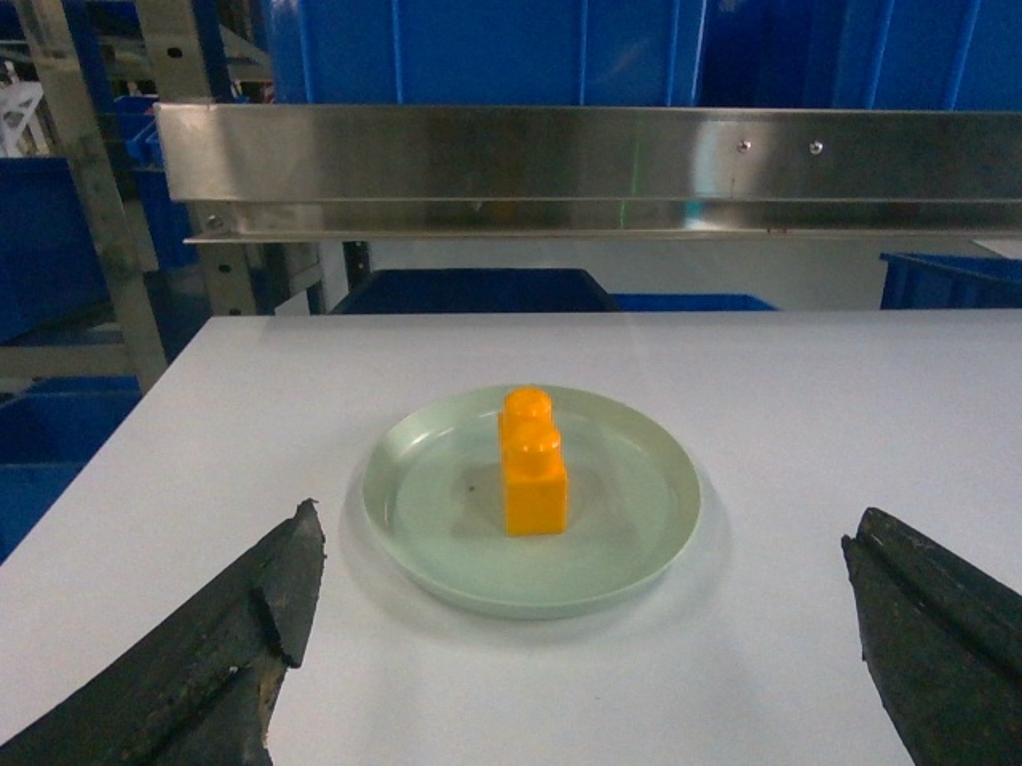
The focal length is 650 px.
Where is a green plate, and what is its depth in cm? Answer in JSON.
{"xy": [431, 482], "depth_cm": 35.7}
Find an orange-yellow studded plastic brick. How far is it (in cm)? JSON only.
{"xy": [530, 438], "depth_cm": 30.6}
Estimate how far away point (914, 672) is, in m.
0.09
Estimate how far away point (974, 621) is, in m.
0.08
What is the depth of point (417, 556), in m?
0.31
